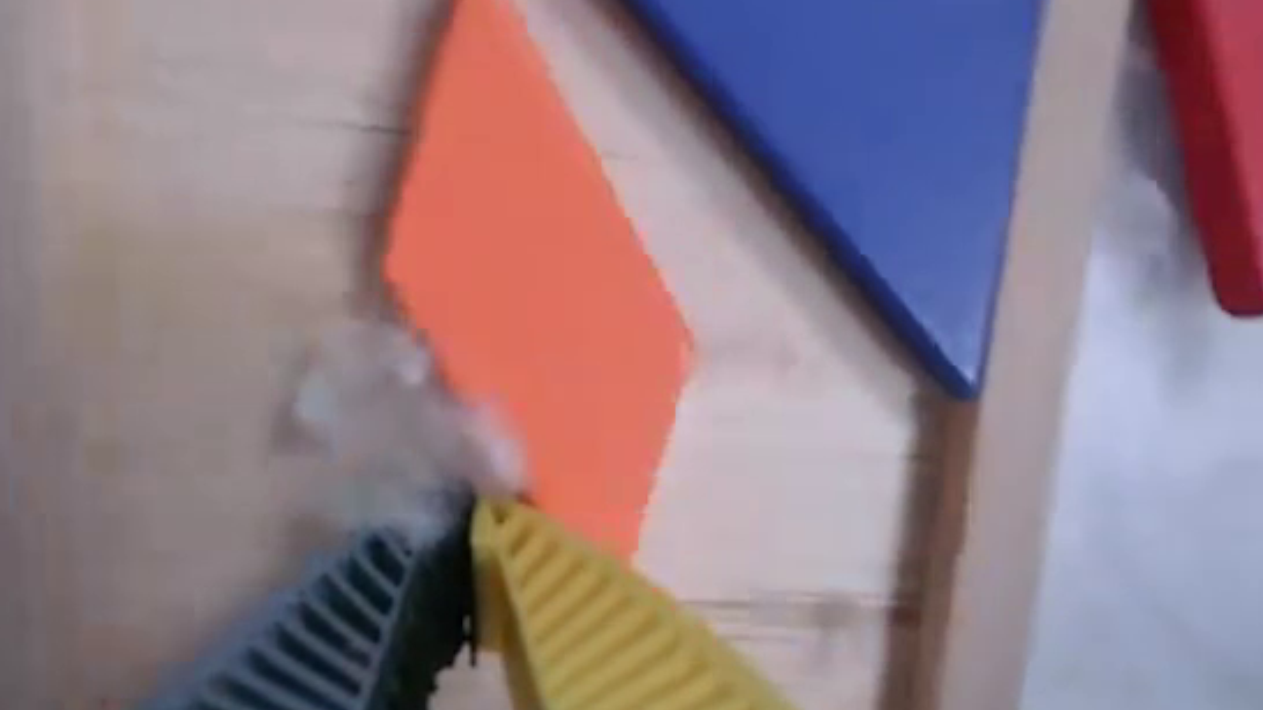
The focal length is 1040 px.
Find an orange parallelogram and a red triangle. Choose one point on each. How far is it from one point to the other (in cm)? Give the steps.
Orange parallelogram: at (533, 315), depth ≈ 11.6 cm
Red triangle: at (1201, 5), depth ≈ 10.8 cm
Difference across the image ≈ 7.6 cm
Depth difference = 11.6 - 10.8 = 0.8 cm
Distance = √(difference across the image² + depth difference²) = √(7.6² + 0.8²) = 7.6 cm
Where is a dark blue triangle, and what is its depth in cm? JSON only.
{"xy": [843, 100], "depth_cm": 11.0}
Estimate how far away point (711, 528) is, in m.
0.12
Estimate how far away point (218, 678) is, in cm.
9.3
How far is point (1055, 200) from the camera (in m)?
0.11
